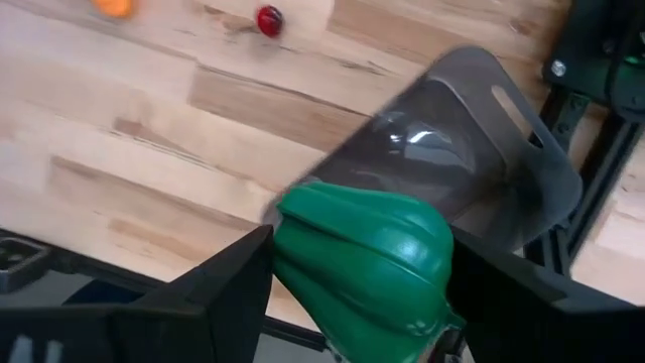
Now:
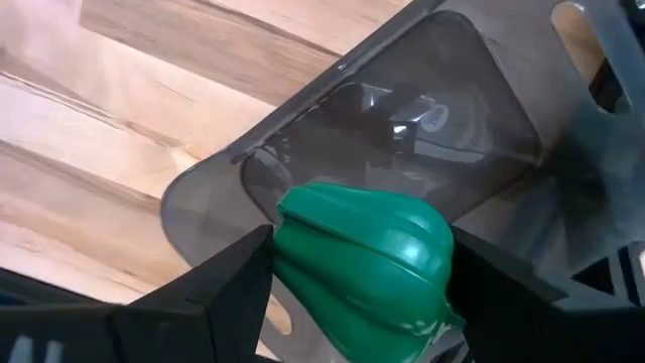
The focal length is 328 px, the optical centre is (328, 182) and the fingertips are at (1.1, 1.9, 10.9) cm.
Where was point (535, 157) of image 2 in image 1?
[502, 176]
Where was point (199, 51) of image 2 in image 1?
[267, 117]
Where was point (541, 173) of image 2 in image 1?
[508, 187]
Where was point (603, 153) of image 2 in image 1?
[540, 172]
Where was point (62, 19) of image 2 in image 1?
[176, 101]
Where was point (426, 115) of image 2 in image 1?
[430, 146]
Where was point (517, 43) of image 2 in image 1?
[481, 100]
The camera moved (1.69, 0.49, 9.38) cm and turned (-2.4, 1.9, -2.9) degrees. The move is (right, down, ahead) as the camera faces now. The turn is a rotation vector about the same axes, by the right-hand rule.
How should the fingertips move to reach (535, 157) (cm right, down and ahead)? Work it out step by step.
Match in image 1: (502, 176)
Lens distortion: small
With the camera's turn undone = (502, 176) rotated by (2.4, -1.9, 2.9) degrees = (489, 171)
Disparity in x = 489 − 535 = -46 px
Pixels from centre = 489 − 328 = 161 px
Depth = (focal length × move right − pixels from centre × move ahead) / disparity = (328 × 1.69 − 161 × 9.38) / (-46) = (554.32 − 1510.18) / (-46) = -955.86 / (-46) = 20.8 cm
Right of the camera ≈ 13.3 cm
Down from the camera ≈ -1.6 cm
From the fingertips = (right, down, depth) − fingertips = (13.3, -1.6, 20.8) − (1.1, 1.9, 10.9) = (12.2, -3.5, 9.9) cm
If I closed now, would that point be between the fingertips? no
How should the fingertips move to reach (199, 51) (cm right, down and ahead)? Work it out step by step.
Match in image 1: (267, 117)
Lens distortion: small
With the camera's turn undone = (267, 117) rotated by (2.4, -1.9, 2.9) degrees = (259, 99)
Disparity in x = 259 − 199 = 60 px
Pixels from centre = 259 − 328 = -69 px
Depth = (focal length × move right − pixels from centre × move ahead) / disparity = (328 × 1.69 − (-69) × 9.38) / 60 = (554.32 − (-647.22)) / 60 = 1201.54 / 60 = 20.0 cm
Right of the camera = (x − centre x) × depth / focal length = (199 − 328) × 20.0 / 328 = -7.9 cm
Down from the camera = (y − centre y) × depth / focal length = (51 − 182) × 20.0 / 328 = -8.0 cm
From the fingertips = (right, down, depth) − fingertips = (-7.9, -8.0, 20.0) − (1.1, 1.9, 10.9) = (-9.0, -9.9, 9.1) cm
If I closed now, would that point be between the fingertips? no
